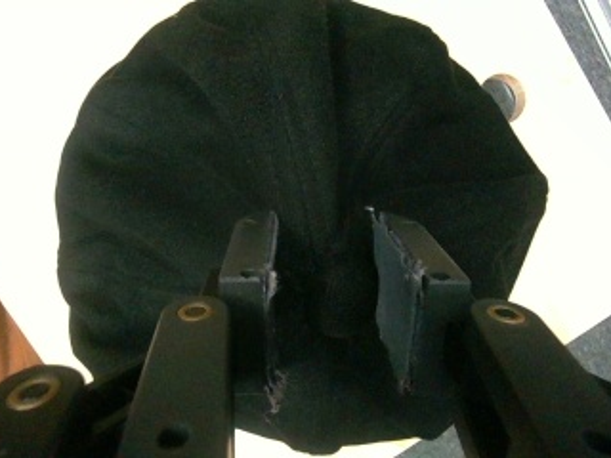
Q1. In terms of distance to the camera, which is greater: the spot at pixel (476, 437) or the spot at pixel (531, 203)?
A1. the spot at pixel (531, 203)

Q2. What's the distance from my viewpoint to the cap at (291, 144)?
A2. 12.3 centimetres

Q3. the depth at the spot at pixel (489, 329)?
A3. 6.8 centimetres

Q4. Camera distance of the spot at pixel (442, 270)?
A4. 7.9 centimetres

